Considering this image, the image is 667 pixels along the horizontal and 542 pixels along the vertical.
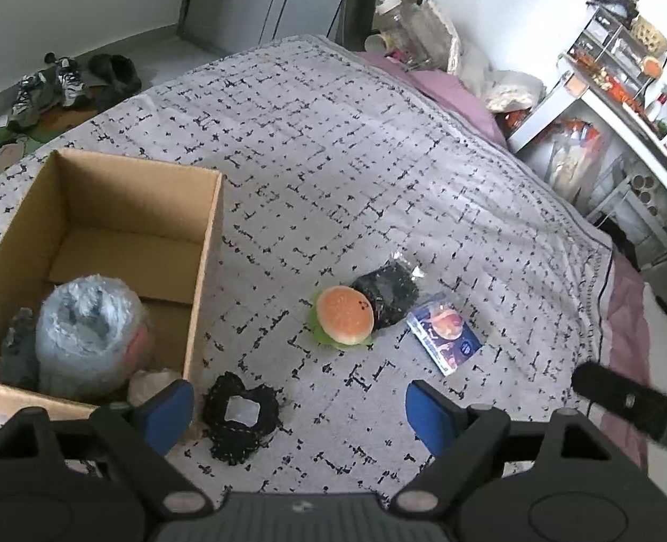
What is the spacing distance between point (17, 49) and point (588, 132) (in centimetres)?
175.1

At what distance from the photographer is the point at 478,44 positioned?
3.317 ft

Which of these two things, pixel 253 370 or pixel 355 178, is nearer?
pixel 253 370

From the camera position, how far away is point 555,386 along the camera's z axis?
41.5 centimetres

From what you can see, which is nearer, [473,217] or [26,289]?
[26,289]

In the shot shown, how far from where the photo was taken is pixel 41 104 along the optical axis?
0.930 m

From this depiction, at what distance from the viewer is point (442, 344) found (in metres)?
0.359

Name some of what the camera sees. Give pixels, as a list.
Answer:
- cardboard box [210,266]

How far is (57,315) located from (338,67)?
2.073ft

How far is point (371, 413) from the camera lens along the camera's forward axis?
31.9 centimetres

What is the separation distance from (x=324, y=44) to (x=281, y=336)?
25.48 inches

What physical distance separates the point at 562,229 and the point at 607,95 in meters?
0.360

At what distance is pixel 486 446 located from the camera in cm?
7.6

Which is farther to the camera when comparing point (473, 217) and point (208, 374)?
point (473, 217)

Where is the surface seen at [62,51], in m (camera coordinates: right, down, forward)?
(-0.947, -0.813, 1.012)

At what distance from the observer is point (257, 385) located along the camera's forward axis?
30.9 cm

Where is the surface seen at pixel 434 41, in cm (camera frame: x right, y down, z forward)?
(25.4, -55.5, 82.7)

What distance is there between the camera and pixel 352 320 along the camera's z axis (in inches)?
13.06
